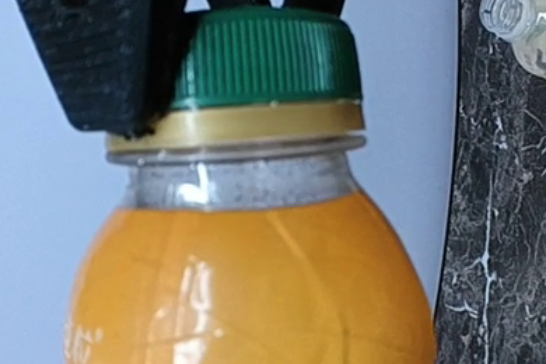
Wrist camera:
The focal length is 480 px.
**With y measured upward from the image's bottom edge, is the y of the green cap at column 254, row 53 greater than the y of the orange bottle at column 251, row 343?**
Yes.

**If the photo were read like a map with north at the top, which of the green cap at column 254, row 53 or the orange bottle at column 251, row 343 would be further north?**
The green cap.

